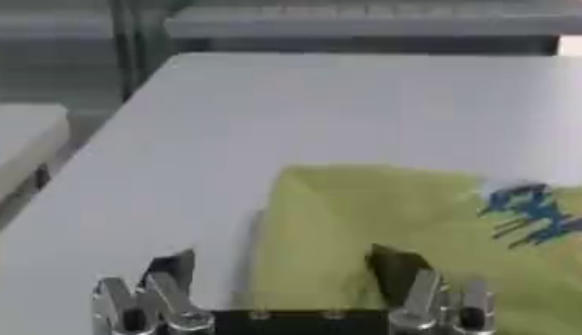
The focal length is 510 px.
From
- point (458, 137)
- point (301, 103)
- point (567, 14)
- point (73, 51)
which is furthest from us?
point (73, 51)

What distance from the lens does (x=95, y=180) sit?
1.077ft

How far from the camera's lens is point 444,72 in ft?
1.703

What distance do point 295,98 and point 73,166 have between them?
200 mm

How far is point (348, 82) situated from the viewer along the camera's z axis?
488 millimetres

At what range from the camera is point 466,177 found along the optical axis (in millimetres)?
310

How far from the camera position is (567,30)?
3.242 feet

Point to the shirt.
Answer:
(488, 265)

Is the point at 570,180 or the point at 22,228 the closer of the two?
the point at 22,228

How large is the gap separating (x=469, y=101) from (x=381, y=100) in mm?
74

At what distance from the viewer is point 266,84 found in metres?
0.490

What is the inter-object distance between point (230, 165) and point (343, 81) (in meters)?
0.191

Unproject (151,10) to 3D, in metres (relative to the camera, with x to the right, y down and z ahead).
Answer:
(-0.280, -0.315, 0.989)

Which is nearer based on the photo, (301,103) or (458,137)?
(458,137)

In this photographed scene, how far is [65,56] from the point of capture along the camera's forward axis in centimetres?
140.9

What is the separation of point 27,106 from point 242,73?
0.677ft

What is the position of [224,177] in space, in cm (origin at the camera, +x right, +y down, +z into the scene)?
(-4.4, 0.6, 33.3)

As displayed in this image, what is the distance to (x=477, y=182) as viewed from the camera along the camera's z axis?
12.13 inches
